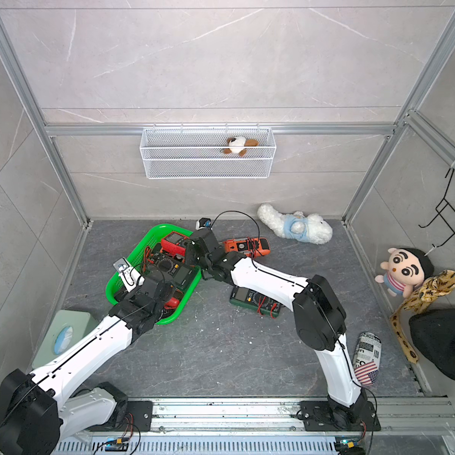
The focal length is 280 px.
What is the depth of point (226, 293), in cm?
99.5
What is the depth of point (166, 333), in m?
0.90
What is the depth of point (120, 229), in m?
1.19
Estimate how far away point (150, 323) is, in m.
0.61
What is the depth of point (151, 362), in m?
0.84
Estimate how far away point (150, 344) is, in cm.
88.2
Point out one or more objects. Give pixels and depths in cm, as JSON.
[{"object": "green multimeter grey screen", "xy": [175, 271], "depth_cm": 95.7}, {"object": "white plush dog blue shirt", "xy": [285, 225], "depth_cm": 109.7}, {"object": "pale green plastic bin", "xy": [68, 327], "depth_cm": 83.9}]
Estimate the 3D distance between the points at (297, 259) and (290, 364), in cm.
40.6
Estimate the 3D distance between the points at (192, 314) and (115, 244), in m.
0.45
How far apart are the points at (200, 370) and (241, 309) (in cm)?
24.4
